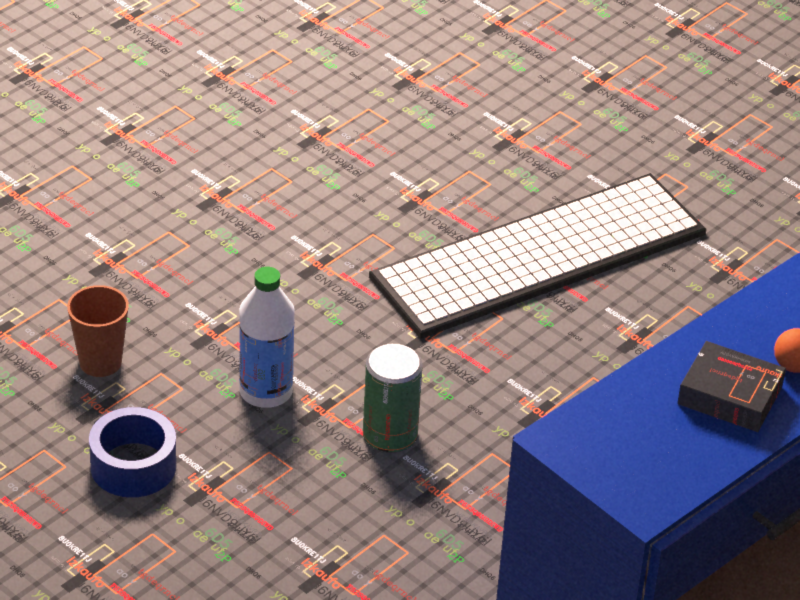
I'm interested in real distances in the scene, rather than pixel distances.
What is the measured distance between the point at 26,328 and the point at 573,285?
2.277 ft

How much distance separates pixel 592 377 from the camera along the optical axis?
3.18m

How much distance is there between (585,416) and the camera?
264.2cm

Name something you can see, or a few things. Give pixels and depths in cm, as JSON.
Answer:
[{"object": "keyboard", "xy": [535, 255], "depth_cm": 332.3}]

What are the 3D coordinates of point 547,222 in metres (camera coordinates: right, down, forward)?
(0.192, -0.101, 3.376)

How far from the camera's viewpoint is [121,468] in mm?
2969

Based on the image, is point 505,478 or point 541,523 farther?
point 505,478

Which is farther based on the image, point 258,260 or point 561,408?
point 258,260

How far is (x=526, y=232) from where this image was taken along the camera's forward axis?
336.0cm

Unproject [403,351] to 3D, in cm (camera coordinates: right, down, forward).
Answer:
(0.4, 6.0, 302.5)

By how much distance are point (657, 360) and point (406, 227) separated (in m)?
0.74

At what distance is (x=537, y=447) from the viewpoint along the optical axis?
2.61 meters

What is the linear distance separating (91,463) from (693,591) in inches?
28.53

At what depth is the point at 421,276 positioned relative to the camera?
129.25 inches

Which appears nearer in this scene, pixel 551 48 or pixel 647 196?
pixel 647 196

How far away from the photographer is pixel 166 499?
118.12 inches

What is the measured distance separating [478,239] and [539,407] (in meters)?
0.30

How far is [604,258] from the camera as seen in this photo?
3326 millimetres
